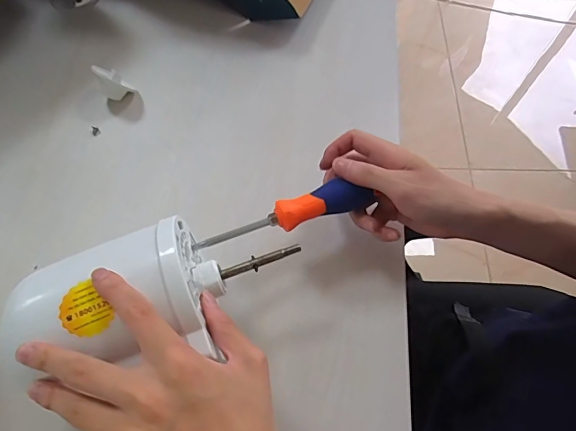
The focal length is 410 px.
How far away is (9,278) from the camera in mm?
396

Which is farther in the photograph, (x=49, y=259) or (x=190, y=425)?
(x=49, y=259)

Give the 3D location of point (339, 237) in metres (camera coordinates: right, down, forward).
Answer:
(0.053, 0.023, 0.417)

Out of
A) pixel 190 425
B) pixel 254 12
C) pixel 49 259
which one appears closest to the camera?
pixel 190 425

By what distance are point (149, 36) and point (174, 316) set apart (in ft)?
1.309

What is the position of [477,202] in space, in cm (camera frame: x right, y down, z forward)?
(16.0, -1.1, 34.5)

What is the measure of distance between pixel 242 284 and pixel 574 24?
1.736 m

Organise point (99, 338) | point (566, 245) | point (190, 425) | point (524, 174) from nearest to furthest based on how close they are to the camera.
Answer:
point (190, 425) → point (99, 338) → point (566, 245) → point (524, 174)

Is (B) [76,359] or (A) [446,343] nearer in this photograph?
(B) [76,359]

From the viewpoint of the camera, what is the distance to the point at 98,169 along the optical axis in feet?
1.488

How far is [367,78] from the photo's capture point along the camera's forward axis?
20.12 inches

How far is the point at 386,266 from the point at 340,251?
4.8 centimetres

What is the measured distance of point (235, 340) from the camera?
29.1 cm

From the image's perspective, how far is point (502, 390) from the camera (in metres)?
0.447

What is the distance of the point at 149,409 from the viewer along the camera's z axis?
0.771 feet

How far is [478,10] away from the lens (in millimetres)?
1522

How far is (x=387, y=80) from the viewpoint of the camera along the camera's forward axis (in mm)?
504

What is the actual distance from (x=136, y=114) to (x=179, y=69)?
78mm

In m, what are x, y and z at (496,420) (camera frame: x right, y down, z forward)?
(0.224, 0.220, 0.439)

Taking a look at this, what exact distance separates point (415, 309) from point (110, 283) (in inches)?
18.08

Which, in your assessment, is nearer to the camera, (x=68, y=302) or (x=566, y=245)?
(x=68, y=302)

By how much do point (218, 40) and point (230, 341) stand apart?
39.8 cm

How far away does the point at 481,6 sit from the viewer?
1.541 metres
